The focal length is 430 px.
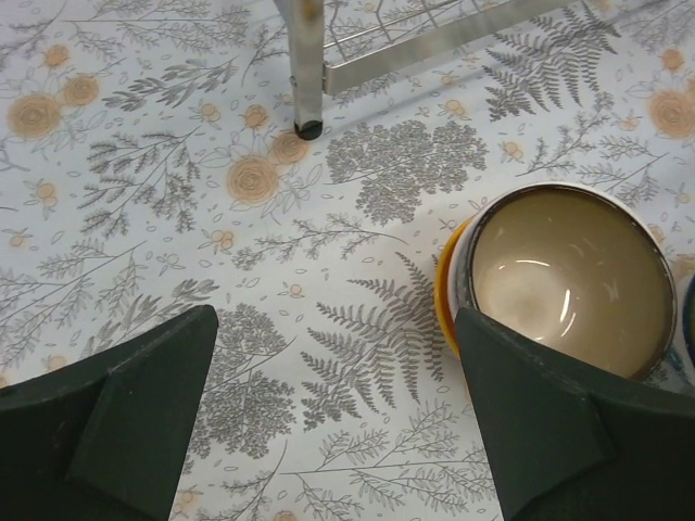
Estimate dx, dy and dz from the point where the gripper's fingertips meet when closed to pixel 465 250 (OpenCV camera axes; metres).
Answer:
(0.067, -0.025, 0.073)

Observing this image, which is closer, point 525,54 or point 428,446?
point 428,446

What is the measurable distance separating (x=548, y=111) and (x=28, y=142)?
42.5 cm

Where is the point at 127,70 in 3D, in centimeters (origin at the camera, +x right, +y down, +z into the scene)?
(-17.4, -16.0, 34.7)

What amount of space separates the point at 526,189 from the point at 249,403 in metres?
0.23

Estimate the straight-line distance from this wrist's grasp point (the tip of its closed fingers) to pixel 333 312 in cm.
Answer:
16.6

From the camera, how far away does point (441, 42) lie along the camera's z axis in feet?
0.99

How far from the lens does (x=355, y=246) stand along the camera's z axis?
0.33 metres

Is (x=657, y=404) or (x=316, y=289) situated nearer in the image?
(x=657, y=404)

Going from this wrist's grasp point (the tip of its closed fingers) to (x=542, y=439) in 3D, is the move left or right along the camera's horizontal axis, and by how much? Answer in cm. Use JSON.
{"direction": "right", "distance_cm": 4.3}

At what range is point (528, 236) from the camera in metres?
0.25

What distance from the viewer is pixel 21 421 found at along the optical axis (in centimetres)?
6.0

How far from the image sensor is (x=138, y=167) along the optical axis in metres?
0.33

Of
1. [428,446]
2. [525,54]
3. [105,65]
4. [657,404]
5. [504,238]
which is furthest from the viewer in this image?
[525,54]

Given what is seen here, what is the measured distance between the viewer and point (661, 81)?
1.224 ft

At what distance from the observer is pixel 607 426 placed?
0.07 m

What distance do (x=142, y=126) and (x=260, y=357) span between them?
20.6 cm

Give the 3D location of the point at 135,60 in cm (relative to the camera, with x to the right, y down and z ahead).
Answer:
(-16.9, -17.0, 35.0)

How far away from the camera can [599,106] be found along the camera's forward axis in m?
0.36

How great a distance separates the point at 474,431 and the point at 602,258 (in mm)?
146

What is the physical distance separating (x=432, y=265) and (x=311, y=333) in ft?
0.35

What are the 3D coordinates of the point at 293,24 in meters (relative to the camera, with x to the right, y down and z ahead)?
(-0.024, -0.129, 0.228)

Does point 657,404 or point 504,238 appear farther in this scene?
point 504,238

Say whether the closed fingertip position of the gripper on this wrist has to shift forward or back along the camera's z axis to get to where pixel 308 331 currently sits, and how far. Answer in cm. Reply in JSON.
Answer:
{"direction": "forward", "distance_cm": 16.1}

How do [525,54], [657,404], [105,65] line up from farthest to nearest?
[525,54]
[105,65]
[657,404]

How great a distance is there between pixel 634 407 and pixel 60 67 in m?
0.43

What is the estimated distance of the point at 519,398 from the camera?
9.7 centimetres
